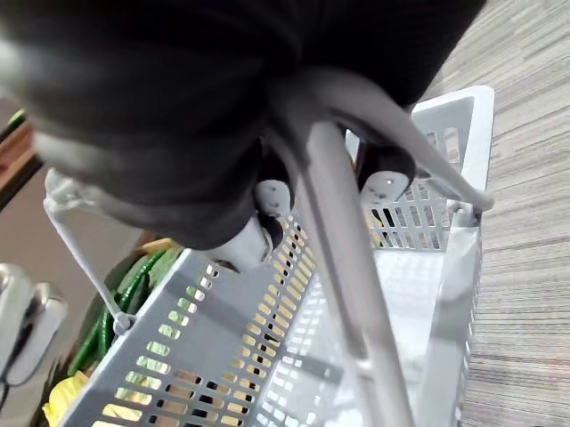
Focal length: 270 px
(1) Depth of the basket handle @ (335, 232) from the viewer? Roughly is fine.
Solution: 7 centimetres
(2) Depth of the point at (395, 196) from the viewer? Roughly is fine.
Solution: 10 centimetres
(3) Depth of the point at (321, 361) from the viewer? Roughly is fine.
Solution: 32 centimetres
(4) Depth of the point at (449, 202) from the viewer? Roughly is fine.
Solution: 17 centimetres
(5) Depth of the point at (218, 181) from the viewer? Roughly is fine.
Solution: 7 centimetres
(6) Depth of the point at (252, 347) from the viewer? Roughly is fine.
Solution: 33 centimetres
